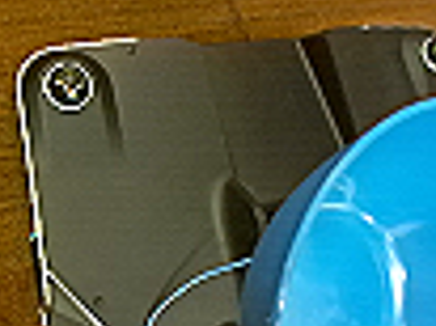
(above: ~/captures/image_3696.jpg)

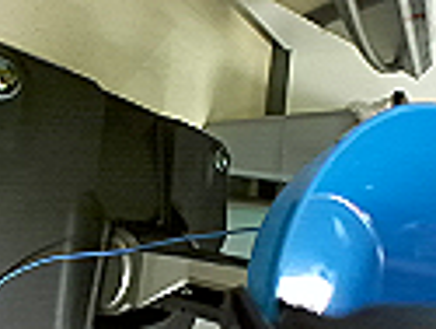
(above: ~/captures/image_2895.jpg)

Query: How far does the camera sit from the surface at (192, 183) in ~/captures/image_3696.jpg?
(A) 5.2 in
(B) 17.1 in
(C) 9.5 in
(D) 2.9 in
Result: B
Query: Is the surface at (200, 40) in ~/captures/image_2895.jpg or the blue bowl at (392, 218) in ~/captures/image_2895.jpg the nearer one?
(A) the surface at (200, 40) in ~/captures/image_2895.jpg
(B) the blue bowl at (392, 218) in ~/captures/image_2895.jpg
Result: B
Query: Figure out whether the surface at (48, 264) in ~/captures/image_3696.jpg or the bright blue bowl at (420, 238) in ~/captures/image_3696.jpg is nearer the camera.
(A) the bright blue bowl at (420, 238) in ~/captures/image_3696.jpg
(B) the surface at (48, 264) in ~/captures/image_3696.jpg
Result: A
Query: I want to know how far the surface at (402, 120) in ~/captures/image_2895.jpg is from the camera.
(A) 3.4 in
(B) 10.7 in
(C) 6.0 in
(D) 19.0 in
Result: C
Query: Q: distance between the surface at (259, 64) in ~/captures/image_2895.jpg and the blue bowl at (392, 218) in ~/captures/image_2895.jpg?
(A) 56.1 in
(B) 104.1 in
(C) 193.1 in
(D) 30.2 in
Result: A
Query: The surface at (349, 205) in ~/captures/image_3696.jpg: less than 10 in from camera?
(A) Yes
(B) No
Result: A
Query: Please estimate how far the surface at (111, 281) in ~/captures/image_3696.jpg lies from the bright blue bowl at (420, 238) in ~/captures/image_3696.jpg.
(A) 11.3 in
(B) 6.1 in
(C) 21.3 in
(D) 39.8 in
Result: A
